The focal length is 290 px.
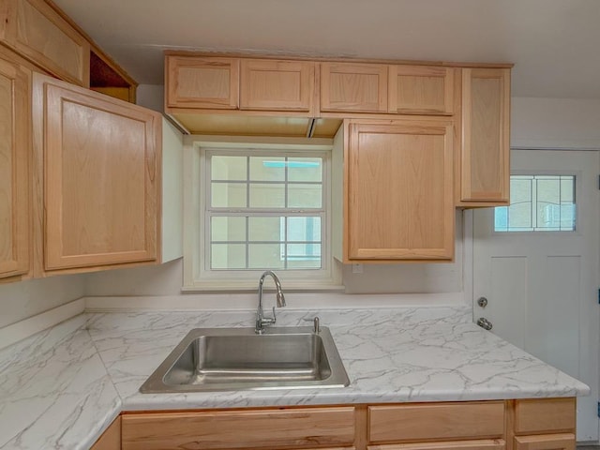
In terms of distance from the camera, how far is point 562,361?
1891 mm

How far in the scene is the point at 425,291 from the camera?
5.82 ft

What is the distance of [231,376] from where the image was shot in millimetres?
1491

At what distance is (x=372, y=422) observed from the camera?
105cm

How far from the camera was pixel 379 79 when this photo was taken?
1432mm

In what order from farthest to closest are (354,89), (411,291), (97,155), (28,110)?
(411,291), (354,89), (97,155), (28,110)

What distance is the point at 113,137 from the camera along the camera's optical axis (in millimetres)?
1235

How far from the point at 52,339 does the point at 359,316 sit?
154 centimetres

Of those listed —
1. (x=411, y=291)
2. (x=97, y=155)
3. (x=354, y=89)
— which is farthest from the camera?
(x=411, y=291)

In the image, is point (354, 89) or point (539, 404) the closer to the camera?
point (539, 404)

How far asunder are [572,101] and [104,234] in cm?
276

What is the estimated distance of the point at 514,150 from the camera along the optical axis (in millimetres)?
1861

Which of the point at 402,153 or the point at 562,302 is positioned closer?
the point at 402,153

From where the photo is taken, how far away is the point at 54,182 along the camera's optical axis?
1073 mm

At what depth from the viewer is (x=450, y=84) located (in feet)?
4.76

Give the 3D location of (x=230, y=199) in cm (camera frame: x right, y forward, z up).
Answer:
(-44, 188, 16)

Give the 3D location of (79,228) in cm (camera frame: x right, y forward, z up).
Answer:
(-86, 115, -1)

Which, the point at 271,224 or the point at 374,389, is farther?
the point at 271,224

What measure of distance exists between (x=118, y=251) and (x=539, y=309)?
2422mm

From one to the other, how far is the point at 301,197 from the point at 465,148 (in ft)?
3.09

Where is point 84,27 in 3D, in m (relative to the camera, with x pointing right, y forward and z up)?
(-0.90, 1.24, 0.83)

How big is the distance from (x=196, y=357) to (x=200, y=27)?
1524mm

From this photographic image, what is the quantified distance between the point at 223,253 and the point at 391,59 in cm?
143
